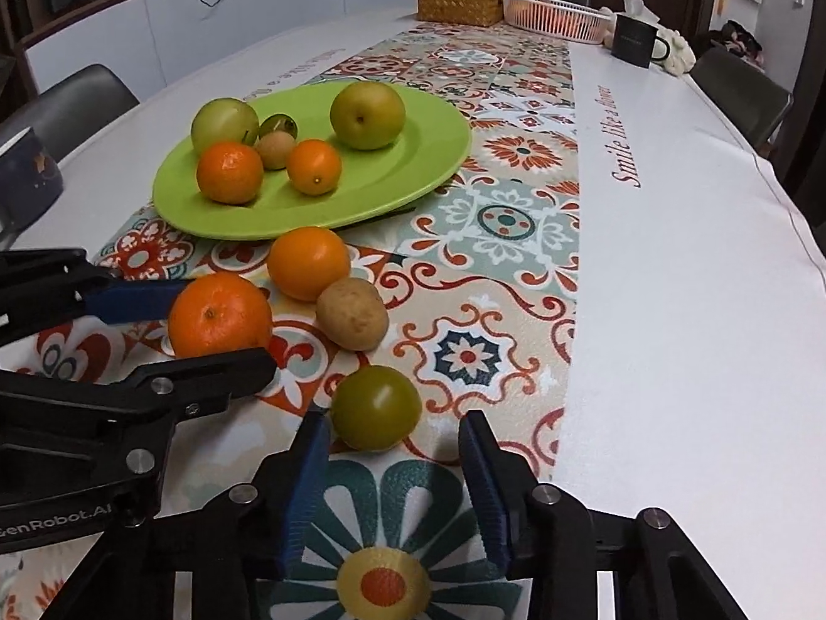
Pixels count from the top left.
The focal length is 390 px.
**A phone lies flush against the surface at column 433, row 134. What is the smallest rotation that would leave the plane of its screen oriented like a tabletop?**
approx. 19°

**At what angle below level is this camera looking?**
approx. 51°

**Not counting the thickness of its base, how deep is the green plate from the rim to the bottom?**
approx. 1.6 cm

